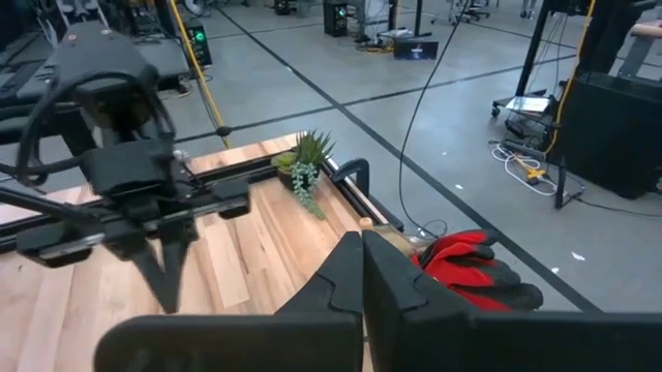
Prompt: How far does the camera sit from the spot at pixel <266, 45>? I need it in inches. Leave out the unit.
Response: 203.2

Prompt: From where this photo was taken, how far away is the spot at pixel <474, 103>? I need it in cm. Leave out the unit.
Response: 315.4

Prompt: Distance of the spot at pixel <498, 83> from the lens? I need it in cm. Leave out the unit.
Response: 353.0

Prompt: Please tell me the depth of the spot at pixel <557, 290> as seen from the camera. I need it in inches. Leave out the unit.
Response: 59.3

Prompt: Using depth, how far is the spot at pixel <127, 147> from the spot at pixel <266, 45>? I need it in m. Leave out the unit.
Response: 5.427

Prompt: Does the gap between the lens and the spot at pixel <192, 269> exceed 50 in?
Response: No

